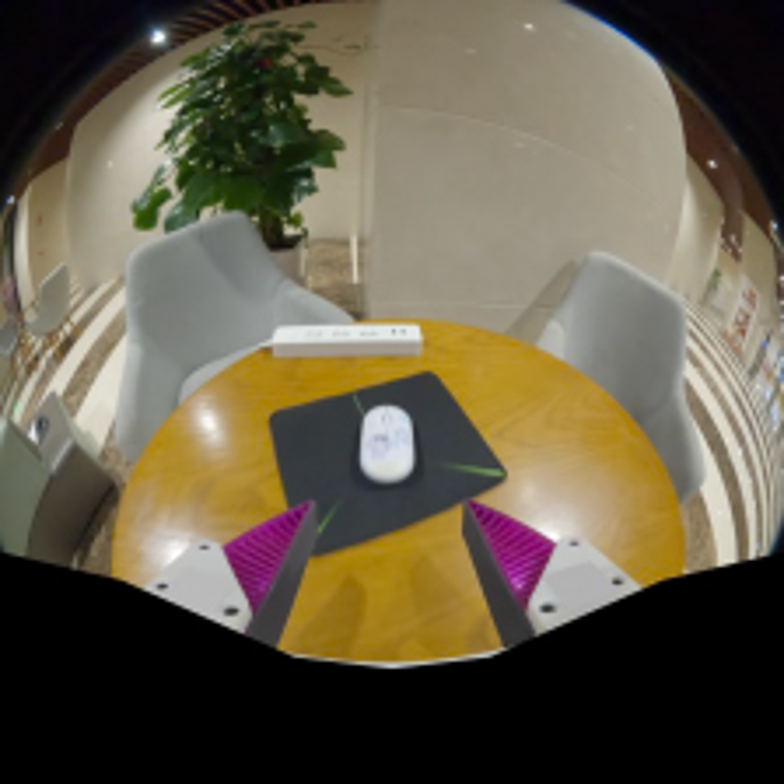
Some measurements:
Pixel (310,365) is 0 cm above the table.
